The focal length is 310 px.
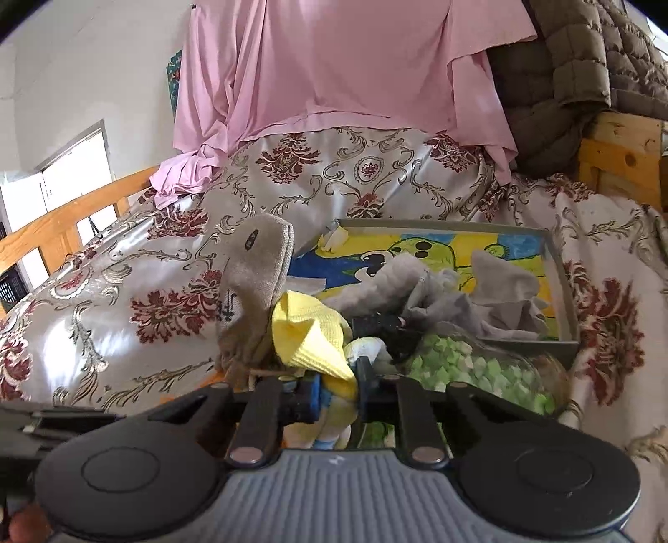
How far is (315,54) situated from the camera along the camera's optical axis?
0.810 meters

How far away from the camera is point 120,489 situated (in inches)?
1.49

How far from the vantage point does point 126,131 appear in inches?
43.98

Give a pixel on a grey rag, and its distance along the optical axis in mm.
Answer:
(418, 288), 248 mm

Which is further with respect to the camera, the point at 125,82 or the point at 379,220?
the point at 125,82

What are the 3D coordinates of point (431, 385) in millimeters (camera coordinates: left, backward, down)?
(-65, -202, 66)

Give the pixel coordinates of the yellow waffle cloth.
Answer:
(309, 338)

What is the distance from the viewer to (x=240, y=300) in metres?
0.214

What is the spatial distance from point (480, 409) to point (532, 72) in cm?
79.8

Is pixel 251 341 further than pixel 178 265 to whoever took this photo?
No

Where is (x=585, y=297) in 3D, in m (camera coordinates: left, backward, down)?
(-0.251, -0.240, 0.007)

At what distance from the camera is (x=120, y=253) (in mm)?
448

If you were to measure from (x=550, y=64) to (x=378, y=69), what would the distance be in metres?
0.563

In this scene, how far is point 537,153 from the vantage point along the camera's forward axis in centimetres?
54.9

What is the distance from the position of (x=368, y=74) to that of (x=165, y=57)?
934mm

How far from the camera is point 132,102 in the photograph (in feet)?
3.409

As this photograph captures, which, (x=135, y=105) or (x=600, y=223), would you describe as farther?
(x=135, y=105)

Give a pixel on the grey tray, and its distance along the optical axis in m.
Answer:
[559,268], 0.309 m

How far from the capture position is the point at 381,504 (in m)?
0.043

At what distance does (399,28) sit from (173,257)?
0.979 m
